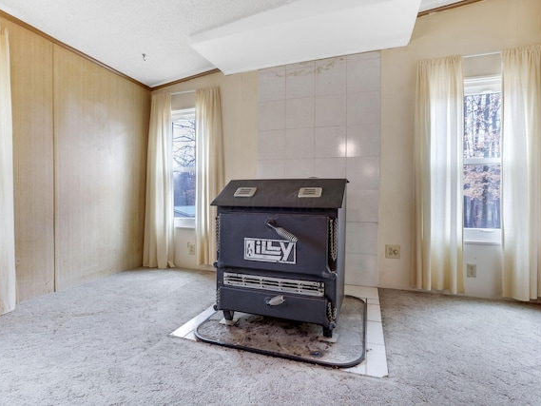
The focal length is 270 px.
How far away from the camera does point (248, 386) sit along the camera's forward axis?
1203 mm

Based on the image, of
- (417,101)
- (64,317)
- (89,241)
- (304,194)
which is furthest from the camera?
(89,241)

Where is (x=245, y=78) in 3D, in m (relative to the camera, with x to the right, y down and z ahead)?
(-0.26, -1.36, 2.94)

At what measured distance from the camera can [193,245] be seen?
126 inches

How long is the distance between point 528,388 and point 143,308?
2296 millimetres

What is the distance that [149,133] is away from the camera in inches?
131

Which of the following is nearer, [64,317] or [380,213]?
[64,317]

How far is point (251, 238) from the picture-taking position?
1.62 meters

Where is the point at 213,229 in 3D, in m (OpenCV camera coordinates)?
(-0.63, 0.29, 2.99)

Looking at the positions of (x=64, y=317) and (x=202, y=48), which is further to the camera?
(x=202, y=48)

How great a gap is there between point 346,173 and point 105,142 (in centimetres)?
255

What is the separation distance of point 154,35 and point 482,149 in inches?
120

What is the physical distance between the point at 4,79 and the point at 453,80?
349 cm

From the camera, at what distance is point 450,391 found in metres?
1.14

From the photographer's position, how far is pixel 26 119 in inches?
88.1

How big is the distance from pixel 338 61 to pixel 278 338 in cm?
248

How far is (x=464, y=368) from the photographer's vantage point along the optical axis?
129cm

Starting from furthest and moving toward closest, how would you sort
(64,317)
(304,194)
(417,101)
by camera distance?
(417,101), (64,317), (304,194)

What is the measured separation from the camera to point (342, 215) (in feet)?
5.60

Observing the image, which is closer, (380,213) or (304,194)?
(304,194)

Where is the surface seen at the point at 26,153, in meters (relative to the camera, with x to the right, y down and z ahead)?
(-1.98, -0.40, 2.24)

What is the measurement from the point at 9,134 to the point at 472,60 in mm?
3703

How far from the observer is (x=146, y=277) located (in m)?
2.88
